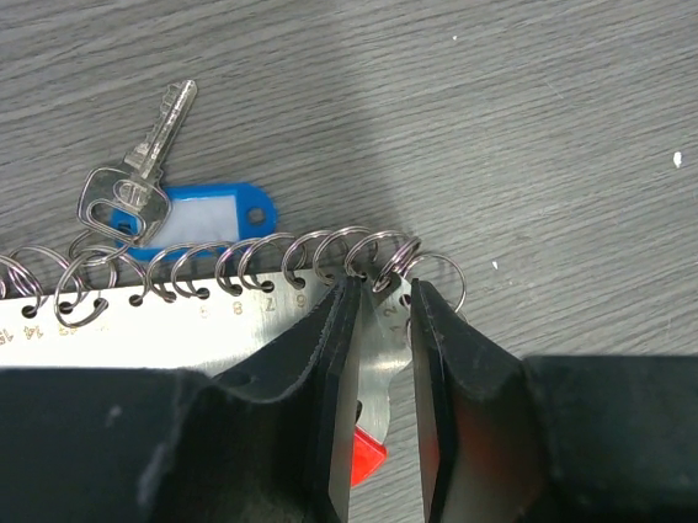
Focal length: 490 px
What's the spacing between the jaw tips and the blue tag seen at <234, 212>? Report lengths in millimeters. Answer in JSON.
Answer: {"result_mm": 52}
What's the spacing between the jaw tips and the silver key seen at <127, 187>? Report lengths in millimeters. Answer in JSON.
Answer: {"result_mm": 84}
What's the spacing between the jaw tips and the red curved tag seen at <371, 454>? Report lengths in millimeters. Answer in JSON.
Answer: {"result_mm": 63}
